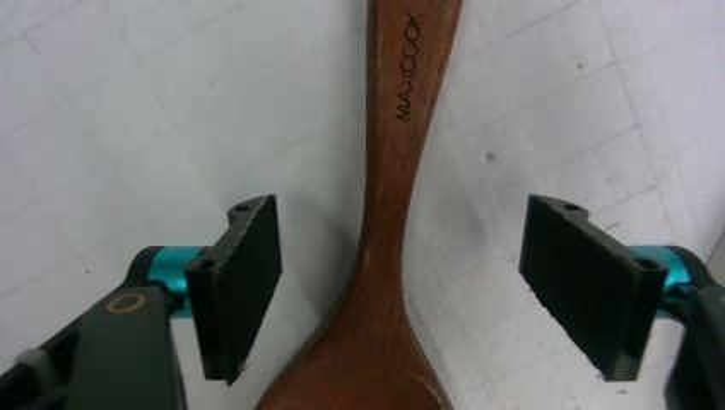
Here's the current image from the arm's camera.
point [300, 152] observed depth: 4.1 in
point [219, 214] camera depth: 4.2 in
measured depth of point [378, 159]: 3.3 in
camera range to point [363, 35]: 3.8 in
